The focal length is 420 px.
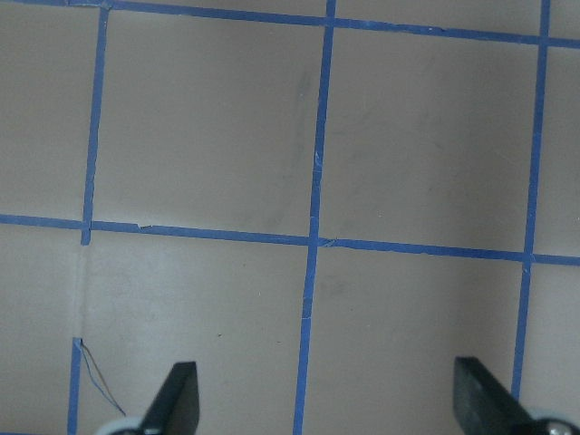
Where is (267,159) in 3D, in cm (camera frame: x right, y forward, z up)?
(-2.6, 45.7, 6.3)

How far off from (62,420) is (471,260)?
0.48 m

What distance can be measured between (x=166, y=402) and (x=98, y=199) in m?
0.39

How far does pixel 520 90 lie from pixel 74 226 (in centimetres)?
50.7

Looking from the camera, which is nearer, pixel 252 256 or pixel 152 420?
pixel 152 420

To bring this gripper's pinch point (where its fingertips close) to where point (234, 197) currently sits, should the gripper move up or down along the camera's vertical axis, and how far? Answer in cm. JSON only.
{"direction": "up", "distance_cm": 8.0}

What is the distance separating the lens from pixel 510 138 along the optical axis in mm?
460

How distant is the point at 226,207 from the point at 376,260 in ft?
0.57

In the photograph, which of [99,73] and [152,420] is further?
[99,73]

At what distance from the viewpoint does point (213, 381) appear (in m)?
0.46

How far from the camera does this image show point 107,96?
453 mm

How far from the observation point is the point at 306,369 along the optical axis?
462mm

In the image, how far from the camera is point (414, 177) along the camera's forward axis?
0.46 m

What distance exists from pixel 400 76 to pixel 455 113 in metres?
0.07

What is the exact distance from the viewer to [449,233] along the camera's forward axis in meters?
0.46

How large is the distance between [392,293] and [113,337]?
30.8 centimetres

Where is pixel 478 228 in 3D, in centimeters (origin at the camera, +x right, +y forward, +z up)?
(20.5, 46.2, -1.2)

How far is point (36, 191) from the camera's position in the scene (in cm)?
45.4

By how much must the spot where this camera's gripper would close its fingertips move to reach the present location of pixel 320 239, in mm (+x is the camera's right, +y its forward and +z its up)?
(19, 299, 33)

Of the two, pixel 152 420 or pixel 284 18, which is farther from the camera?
pixel 284 18

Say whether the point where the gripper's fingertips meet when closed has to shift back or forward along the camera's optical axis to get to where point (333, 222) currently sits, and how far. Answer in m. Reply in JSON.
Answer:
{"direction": "forward", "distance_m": 0.299}

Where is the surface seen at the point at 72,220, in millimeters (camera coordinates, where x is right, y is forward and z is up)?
(-237, 455, -3)

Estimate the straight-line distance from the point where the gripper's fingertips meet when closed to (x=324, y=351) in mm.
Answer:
315

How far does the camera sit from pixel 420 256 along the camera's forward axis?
0.46m

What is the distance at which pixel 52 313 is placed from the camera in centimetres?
45.6
